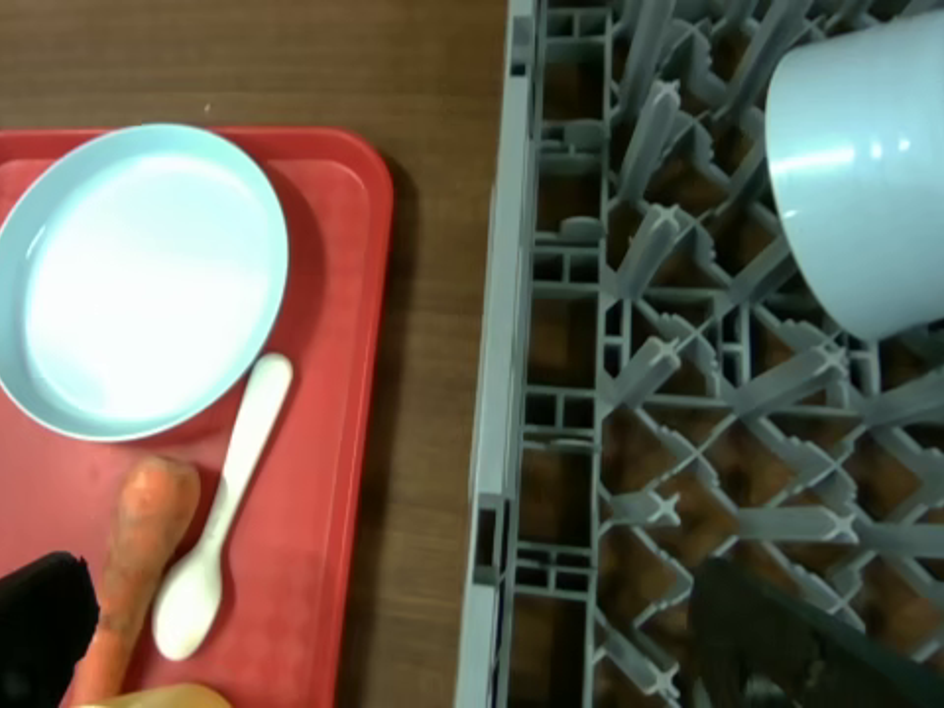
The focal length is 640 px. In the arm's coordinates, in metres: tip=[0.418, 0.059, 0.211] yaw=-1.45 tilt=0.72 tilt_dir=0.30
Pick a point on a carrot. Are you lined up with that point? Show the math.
Carrot: pixel (160, 494)
Spot straight below the gripper: (456, 551)
Gap right in the picture ~ -0.134 m
Gap up in the picture ~ 0.023 m
Picture right, in the arm's axes = (cos(yaw), sin(yaw)) = (cos(-1.45), sin(-1.45)) = (0.121, -0.993)
Picture up, in the arm's axes = (-sin(yaw), cos(yaw)) = (0.993, 0.121)
Move = gap right * picture right + gap up * picture up = -0.134 * (0.121, -0.993) + 0.023 * (0.993, 0.121) = (0.007, 0.136) m
New position = tip + move = (0.418, 0.059) + (0.007, 0.136) = (0.425, 0.195) m
Length of the move = sqrt(0.007**2 + 0.136**2) = 0.136 m
Lined up (within 0.02 m)? 0.136 >= 0.02, so no
